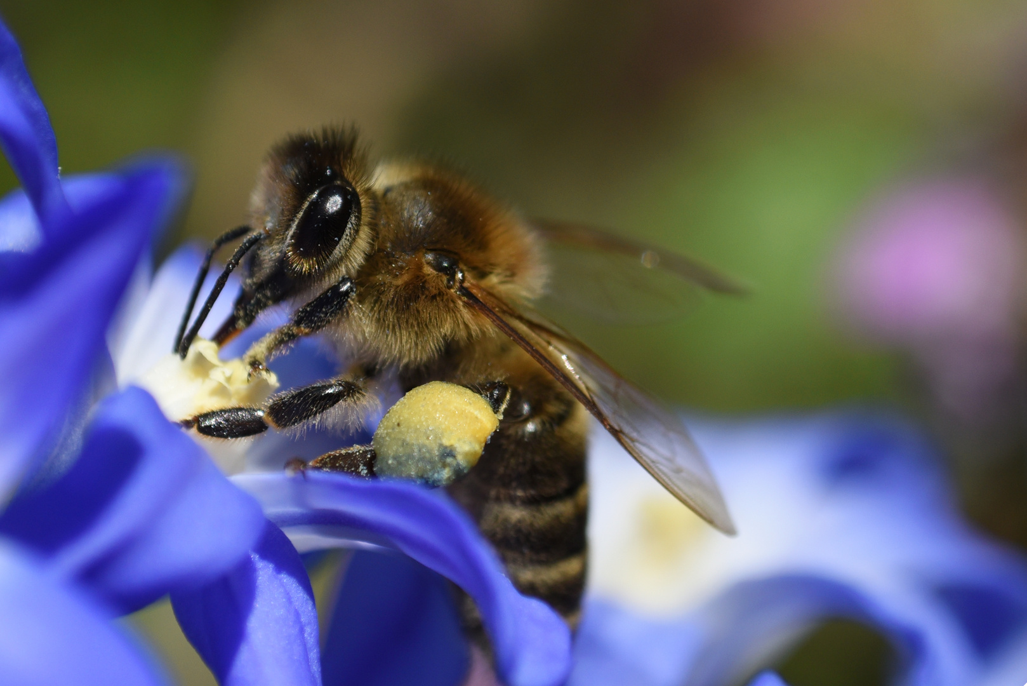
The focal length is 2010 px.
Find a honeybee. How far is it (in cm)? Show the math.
Position in the image: (454, 329)
Edge pixels: (257, 189), (729, 531)
Size in pixels = sqrt((729 - 257)^2 + (531 - 189)^2) = 583 px
Real size: about 1.4 cm
Depth = focal length * real size / size in pixels = 2010 * 1.4 / 583 = 4.8 cm
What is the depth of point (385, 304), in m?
0.047
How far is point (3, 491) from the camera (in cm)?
3.5
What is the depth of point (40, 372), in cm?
3.4
